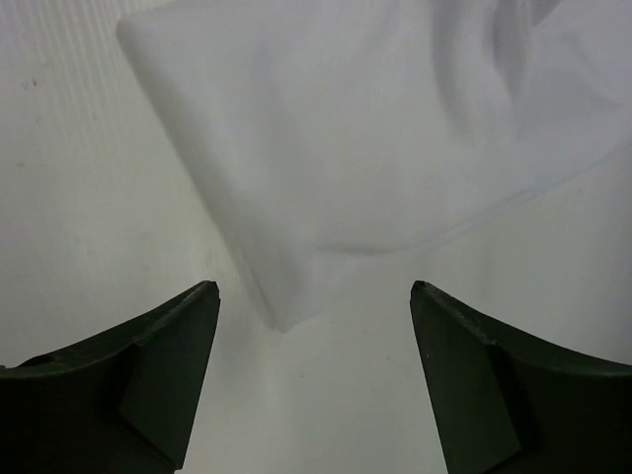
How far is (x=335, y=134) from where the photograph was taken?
0.217m

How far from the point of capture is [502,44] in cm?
22.2

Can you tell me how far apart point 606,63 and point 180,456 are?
1.111 feet

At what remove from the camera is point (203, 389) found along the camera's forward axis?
0.234 meters

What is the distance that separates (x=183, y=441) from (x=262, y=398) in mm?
149

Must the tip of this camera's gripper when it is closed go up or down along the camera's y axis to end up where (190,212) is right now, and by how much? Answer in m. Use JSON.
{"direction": "up", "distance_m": 0.032}

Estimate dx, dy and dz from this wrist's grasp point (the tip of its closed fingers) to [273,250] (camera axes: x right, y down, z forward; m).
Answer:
(-0.023, -0.012, 0.074)

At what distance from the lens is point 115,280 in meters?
0.195

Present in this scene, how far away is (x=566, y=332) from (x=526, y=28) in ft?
0.953

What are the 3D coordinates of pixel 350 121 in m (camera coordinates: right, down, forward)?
(0.021, -0.064, 0.218)

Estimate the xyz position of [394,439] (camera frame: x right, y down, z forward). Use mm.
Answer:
(67, 168, 317)

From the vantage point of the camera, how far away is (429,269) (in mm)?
275

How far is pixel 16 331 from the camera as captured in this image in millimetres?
184

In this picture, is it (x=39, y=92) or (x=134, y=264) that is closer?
(x=39, y=92)

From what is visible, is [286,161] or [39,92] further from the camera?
[286,161]

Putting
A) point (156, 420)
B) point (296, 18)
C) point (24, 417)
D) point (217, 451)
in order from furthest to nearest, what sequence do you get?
point (217, 451) → point (296, 18) → point (156, 420) → point (24, 417)

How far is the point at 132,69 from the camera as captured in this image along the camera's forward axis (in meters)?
0.172

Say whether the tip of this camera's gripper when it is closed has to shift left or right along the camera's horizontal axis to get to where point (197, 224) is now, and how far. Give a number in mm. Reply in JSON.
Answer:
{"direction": "left", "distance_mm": 60}

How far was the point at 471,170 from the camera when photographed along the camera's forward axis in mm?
260

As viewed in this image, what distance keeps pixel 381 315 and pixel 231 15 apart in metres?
0.202

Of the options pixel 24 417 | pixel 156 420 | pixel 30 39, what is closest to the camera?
pixel 24 417

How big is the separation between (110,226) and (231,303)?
0.077 m

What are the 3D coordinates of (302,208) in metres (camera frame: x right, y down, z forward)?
(-0.006, -0.015, 0.223)

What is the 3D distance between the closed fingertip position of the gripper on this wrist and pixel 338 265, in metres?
0.095

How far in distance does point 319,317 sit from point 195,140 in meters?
0.132

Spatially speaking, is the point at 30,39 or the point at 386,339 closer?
the point at 30,39

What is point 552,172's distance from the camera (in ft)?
0.949
